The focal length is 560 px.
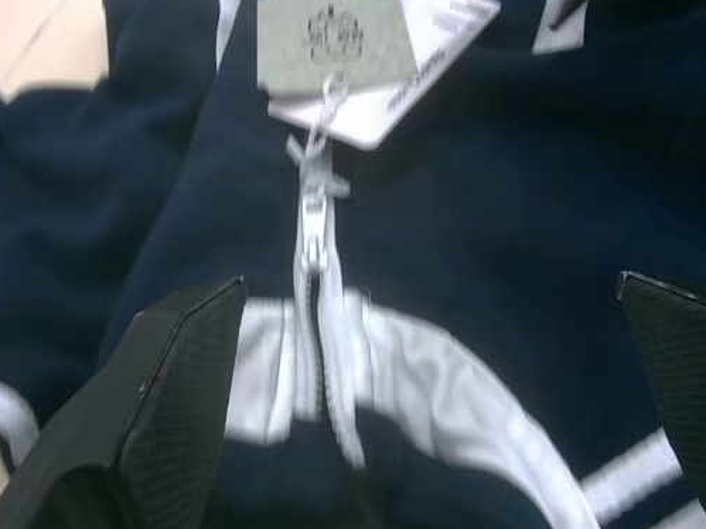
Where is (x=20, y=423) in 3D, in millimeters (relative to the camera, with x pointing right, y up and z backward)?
(-95, -46, -162)

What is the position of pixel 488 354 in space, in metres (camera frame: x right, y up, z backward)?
(0.042, -0.028, -0.173)

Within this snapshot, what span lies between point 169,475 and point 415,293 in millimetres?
129

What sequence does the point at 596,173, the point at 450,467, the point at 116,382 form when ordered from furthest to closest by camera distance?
the point at 596,173 → the point at 450,467 → the point at 116,382

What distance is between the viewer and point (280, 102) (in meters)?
0.230

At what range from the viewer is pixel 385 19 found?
0.244 metres

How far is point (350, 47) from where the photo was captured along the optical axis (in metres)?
0.237

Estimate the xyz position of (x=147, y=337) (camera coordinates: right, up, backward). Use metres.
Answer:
(-0.026, -0.009, -0.072)

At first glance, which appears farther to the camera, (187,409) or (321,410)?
(321,410)

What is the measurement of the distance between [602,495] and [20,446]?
0.538ft

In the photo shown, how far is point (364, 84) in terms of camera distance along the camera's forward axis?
0.750 feet

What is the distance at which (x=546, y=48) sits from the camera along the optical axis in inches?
9.35

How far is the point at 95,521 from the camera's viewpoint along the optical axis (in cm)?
5.8

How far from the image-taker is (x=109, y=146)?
0.239 meters

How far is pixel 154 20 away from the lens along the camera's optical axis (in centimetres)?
26.2

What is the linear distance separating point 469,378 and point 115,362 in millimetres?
120

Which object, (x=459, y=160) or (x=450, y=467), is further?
(x=459, y=160)

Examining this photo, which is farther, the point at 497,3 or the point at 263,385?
the point at 497,3

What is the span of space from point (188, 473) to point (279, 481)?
8.1 cm

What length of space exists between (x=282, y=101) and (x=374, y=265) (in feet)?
0.279

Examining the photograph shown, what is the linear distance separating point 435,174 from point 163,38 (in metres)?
0.146

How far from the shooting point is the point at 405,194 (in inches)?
8.23

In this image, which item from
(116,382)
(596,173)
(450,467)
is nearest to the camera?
(116,382)
